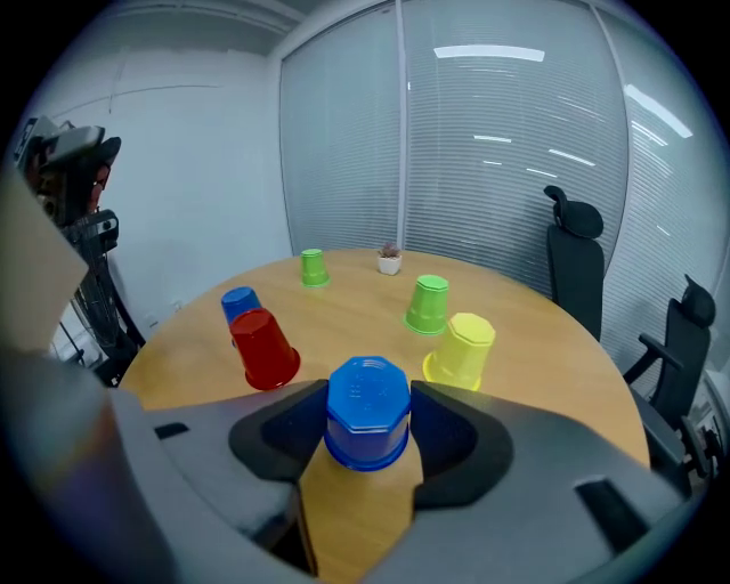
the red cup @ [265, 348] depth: 15.4cm.
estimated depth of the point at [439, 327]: 25.5cm.
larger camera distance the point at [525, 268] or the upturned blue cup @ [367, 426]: The point at [525, 268].
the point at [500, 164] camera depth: 50.4cm.
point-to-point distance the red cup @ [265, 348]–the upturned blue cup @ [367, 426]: 13.5cm.
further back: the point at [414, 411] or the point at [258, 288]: The point at [258, 288].
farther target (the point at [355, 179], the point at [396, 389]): The point at [355, 179].
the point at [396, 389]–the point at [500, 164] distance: 90.1cm.
